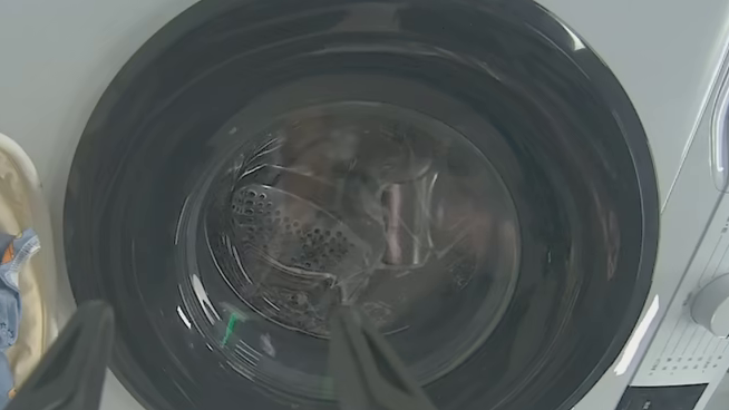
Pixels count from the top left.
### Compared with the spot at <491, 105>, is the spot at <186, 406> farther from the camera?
Yes

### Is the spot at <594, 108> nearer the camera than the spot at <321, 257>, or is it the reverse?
The spot at <594, 108>

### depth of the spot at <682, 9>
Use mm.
Approximately 418 mm

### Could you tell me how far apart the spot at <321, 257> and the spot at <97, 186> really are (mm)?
Approximately 223 mm

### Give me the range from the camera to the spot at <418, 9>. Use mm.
Approximately 402 mm

